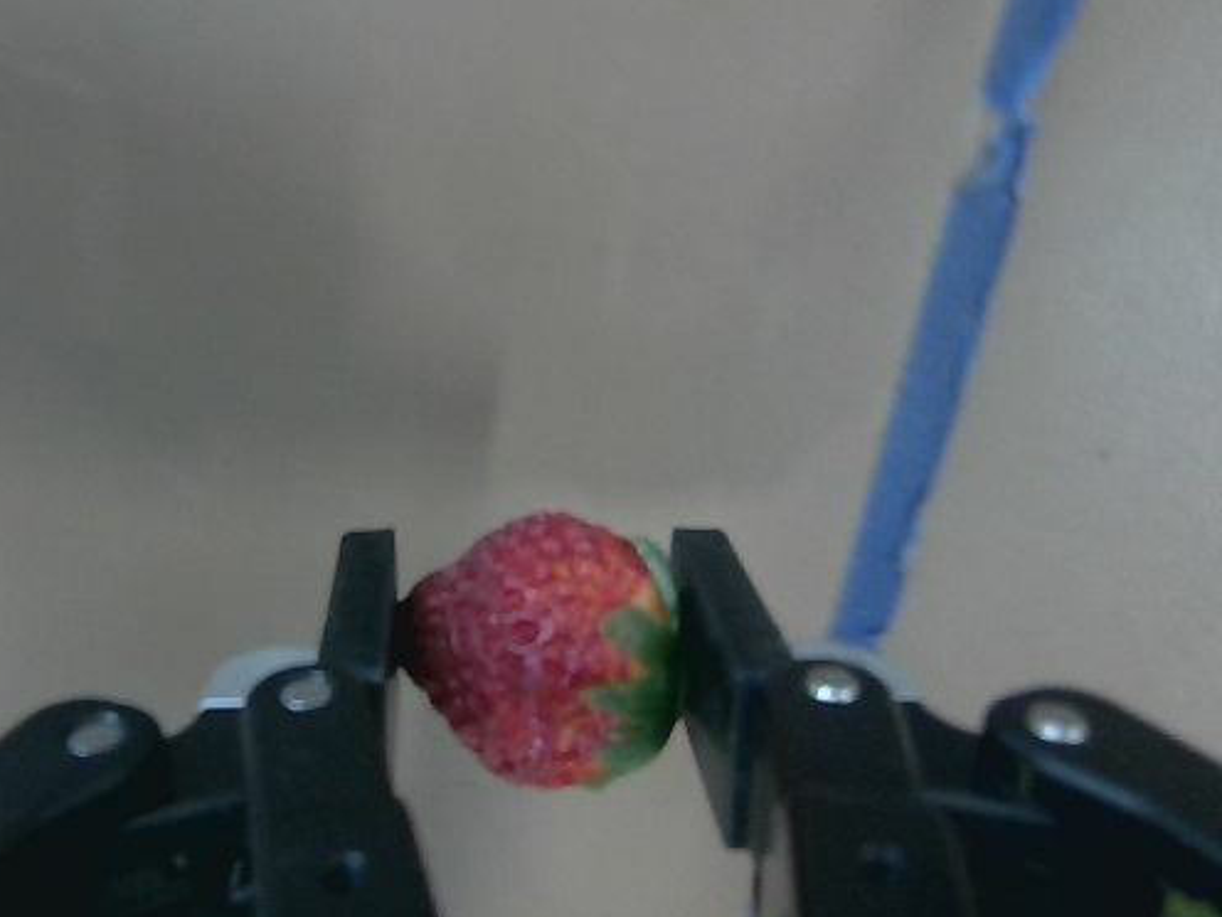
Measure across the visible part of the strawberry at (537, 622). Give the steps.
True span ≈ 3.2 cm
Opposite edges: (537, 513), (537, 785)
Span in the image = 785 − 513 = 272 px
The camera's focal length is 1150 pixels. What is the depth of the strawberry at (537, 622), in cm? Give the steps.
Distance = focal length × true span ÷ span in the image = 1150 × 3.2 ÷ 272 = 13.5 cm
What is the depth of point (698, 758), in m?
0.141
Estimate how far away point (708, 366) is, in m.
0.157
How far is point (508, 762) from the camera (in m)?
0.136
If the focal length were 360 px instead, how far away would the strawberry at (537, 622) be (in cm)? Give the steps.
Distance = focal length × true span ÷ span in the image = 360 × 3.2 ÷ 272 = 4.2 cm
